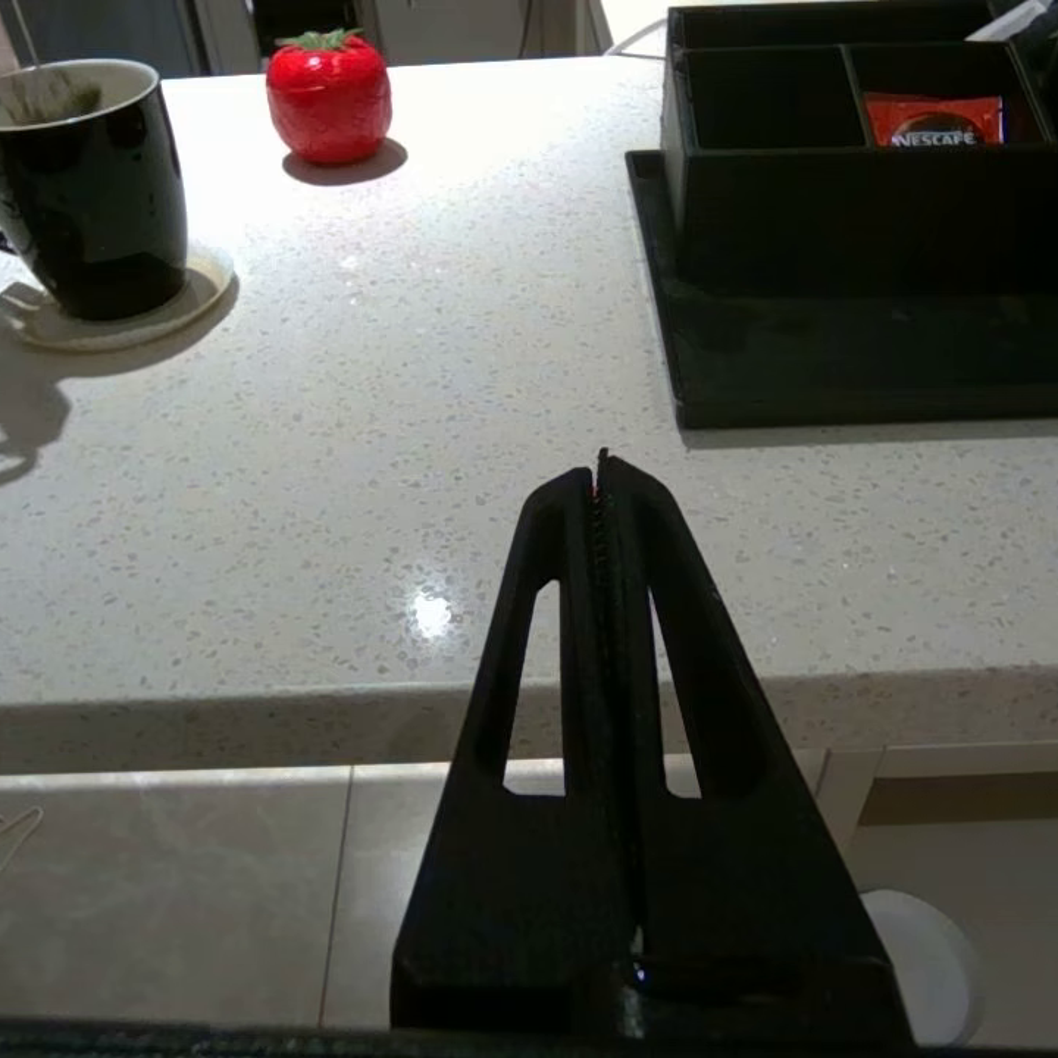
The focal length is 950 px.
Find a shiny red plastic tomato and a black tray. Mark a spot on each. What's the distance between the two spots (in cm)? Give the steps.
Shiny red plastic tomato: at (329, 90), depth ≈ 53.6 cm
Black tray: at (781, 362), depth ≈ 38.2 cm
Difference in the image plane ≈ 28.3 cm
Depth difference = 53.6 − 38.2 = 15.4 cm
Total distance = √(difference in the image plane² + depth difference²) = √(28.3² + 15.4²) = 32.2 cm
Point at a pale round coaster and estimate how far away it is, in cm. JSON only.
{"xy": [49, 328], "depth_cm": 44.2}
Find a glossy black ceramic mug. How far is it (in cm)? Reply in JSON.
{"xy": [81, 174], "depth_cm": 39.3}
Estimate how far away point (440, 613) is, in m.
0.298
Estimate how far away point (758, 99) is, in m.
0.447
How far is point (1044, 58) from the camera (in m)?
0.436
